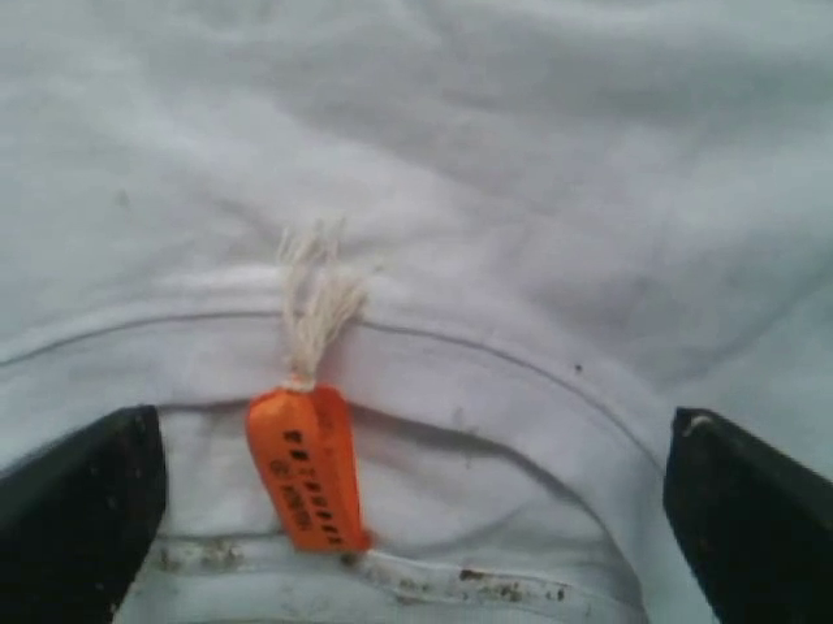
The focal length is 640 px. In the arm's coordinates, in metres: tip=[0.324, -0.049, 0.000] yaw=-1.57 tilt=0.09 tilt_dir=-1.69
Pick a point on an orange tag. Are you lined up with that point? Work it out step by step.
Orange tag: at (300, 432)
Where the gripper would land: (415, 411)
Gap right in the image ≈ -0.022 m
Gap up in the image ≈ 0.009 m (measured in the arm's xy plane; from this camera angle, the point appears below the landing spot)
Image right, in the arm's axes = (cos(yaw), sin(yaw)) = (cos(-1.57), sin(-1.57)) = (0.001, -1.000)
Image up, in the arm's axes = (-sin(yaw), cos(yaw)) = (1.000, 0.001)
Move = gap right · image right + gap up · image up = -0.022 · (0.001, -1.000) + 0.009 · (1.000, 0.001) = (0.009, 0.022) m
New position = tip + move = (0.324, -0.049) + (0.009, 0.022) = (0.333, -0.027) m
Distance to move = √(0.009² + 0.022²) = 0.024 m
Lined up (within 0.02 m)? 0.024 ≥ 0.02, so no
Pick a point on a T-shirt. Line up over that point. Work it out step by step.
T-shirt: at (582, 185)
Where the gripper would land: (415, 411)
Gap right in the image ≈ 0.031 m
Gap up in the image ≈ 0.047 m
Image right, in the arm's axes = (cos(yaw), sin(yaw)) = (cos(-1.57), sin(-1.57)) = (0.001, -1.000)
Image up, in the arm's axes = (-sin(yaw), cos(yaw)) = (1.000, 0.001)
Move = gap right · image right + gap up · image up = 0.031 · (0.001, -1.000) + 0.047 · (1.000, 0.001) = (0.047, -0.031) m
New position = tip + move = (0.324, -0.049) + (0.047, -0.031) = (0.371, -0.080) m
Distance to move = √(0.047² + (-0.031)²) = 0.056 m
Lined up to begin with (within 0.02 m)? 0.056 ≥ 0.02, so no
